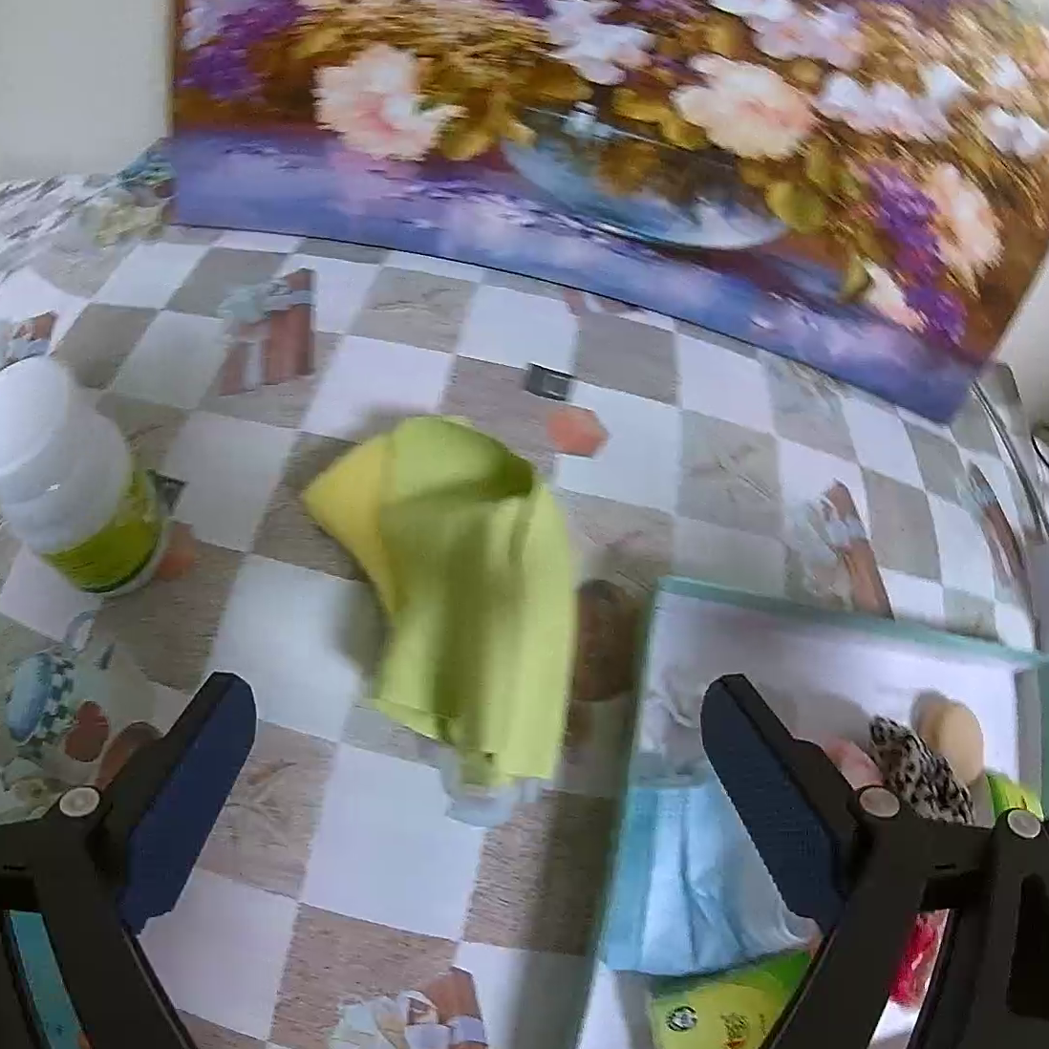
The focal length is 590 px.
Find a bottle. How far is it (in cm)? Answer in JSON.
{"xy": [65, 481], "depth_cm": 15.8}
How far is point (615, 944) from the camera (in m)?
0.166
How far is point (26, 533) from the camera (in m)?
0.165
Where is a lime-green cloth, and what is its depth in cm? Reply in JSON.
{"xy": [453, 528], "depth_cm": 19.9}
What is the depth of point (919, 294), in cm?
27.7
